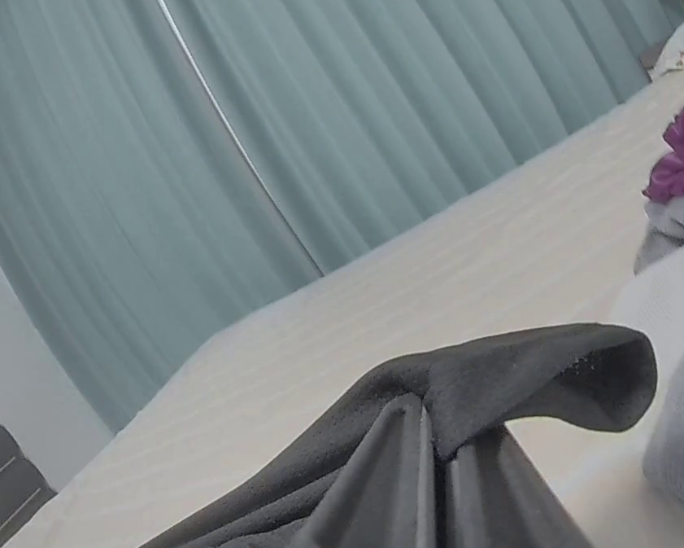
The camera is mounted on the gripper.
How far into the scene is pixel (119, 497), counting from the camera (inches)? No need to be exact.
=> About 23 inches.
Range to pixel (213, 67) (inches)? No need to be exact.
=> About 54 inches.
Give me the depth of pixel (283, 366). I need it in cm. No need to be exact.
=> About 72 centimeters.
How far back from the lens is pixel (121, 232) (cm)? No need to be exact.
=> About 174 centimeters.
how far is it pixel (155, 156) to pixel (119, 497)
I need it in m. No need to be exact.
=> About 1.29 meters.
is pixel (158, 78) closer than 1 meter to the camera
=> No.
